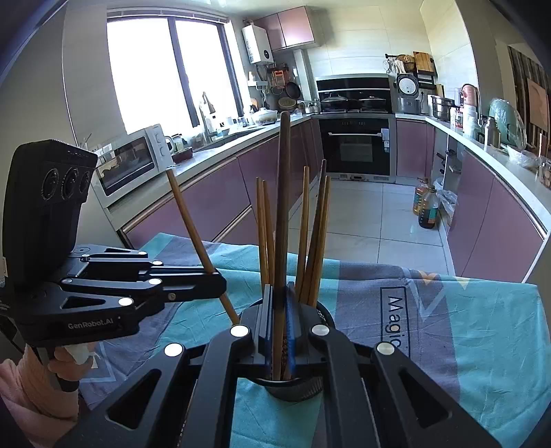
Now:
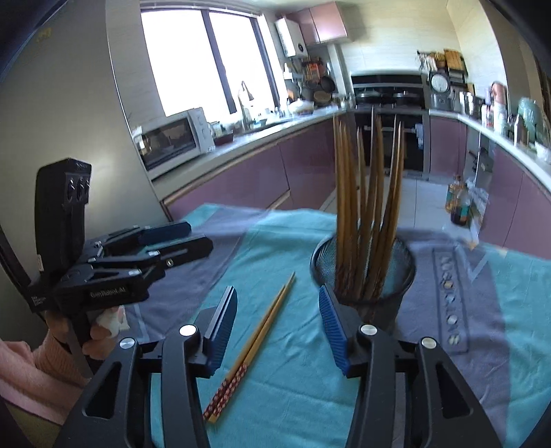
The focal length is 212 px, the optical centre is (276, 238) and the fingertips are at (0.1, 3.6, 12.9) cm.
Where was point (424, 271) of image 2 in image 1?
[369, 314]
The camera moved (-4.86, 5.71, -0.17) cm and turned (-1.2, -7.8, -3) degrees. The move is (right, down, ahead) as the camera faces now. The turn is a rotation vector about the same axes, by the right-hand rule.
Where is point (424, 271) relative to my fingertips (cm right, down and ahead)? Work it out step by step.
Same point in image 1: (369, 314)
Lens distortion: too large to triangulate
Estimated depth ≈ 22.9 cm
Right of the camera ≈ 19.5 cm
Down from the camera ≈ 4.3 cm
From the fingertips = (right, down, depth) - fingertips = (19.5, 4.3, 22.9) - (0.1, 3.6, 12.9) = (19.4, 0.7, 10.0) cm
Would closing now pinch that exact spot? no
